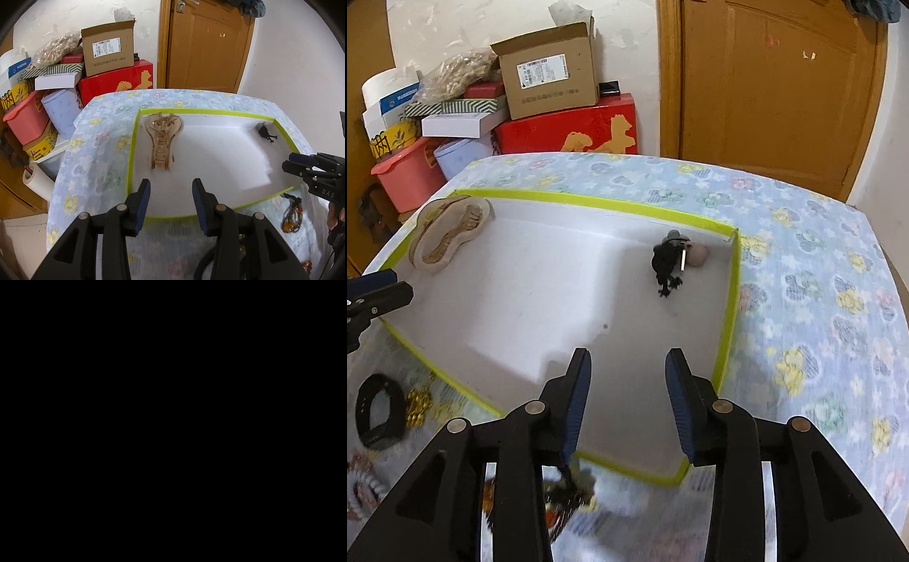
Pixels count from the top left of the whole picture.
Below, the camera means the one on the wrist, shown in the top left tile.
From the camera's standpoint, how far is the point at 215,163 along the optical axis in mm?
172

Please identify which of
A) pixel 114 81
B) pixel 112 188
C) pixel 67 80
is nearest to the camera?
pixel 112 188

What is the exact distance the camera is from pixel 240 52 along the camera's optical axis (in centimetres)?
86.3

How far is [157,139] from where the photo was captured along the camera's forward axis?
14.3 cm

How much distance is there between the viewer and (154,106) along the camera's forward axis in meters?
0.257

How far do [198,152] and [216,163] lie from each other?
29mm

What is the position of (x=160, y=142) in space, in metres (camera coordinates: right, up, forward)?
(-0.011, 0.006, 0.142)

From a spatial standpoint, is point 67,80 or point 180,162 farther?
point 67,80

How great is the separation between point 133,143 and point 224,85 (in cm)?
125.5

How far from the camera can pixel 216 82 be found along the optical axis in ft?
3.384

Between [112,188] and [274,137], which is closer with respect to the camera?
[112,188]

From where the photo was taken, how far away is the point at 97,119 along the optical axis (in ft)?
0.736

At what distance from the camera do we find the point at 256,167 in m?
0.170

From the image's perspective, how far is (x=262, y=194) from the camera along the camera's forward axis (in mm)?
141

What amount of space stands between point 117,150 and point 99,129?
0.213ft

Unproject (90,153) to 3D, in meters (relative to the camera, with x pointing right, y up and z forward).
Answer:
(-0.118, -0.009, 0.170)

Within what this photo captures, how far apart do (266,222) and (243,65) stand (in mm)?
1455
